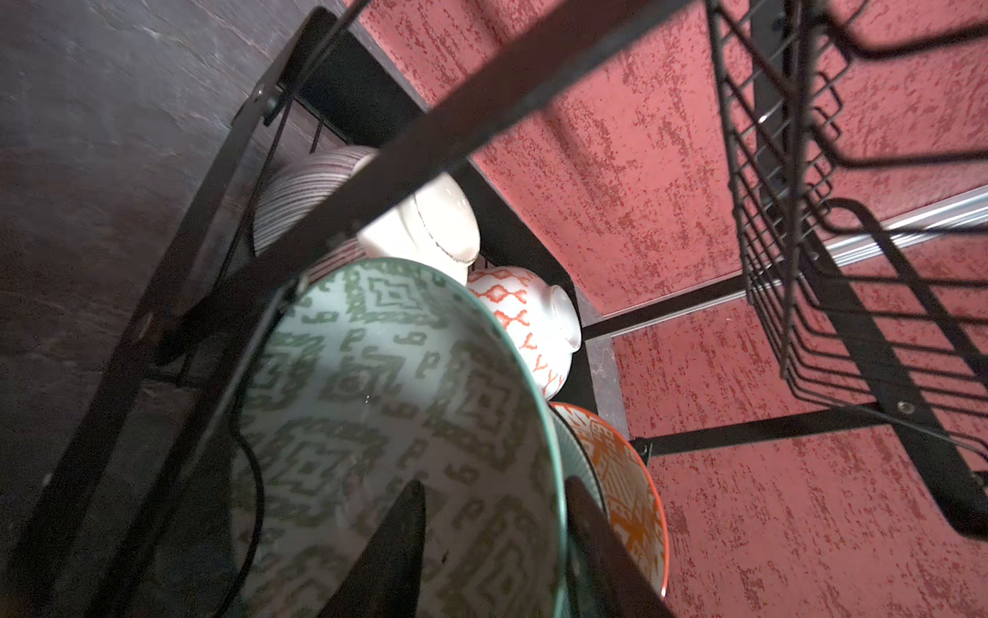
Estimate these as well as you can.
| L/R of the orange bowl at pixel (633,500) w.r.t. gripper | right |
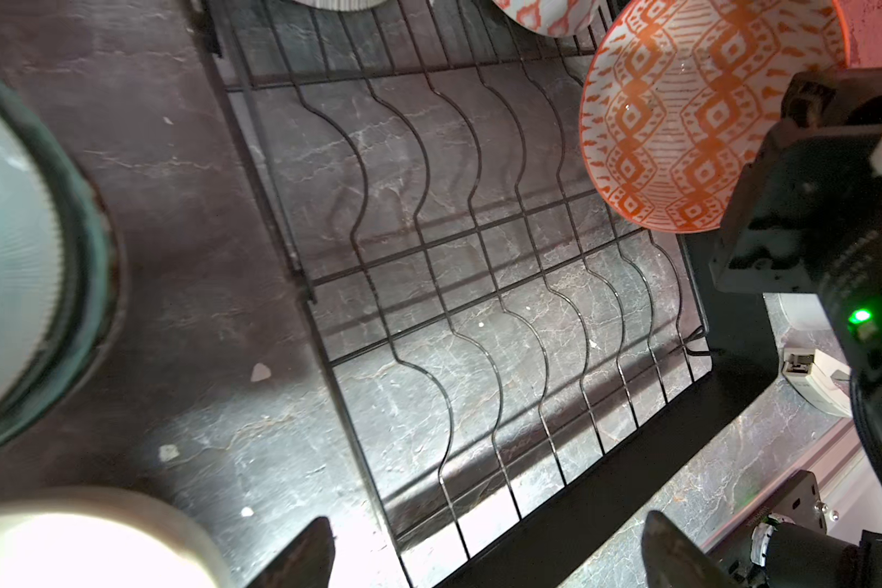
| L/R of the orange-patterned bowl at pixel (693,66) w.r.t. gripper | right |
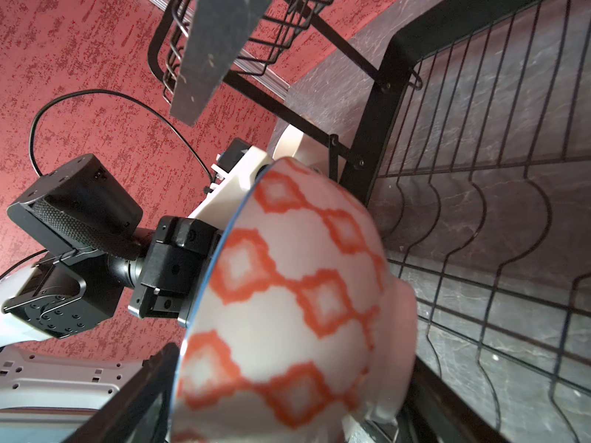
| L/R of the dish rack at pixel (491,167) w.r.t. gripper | right |
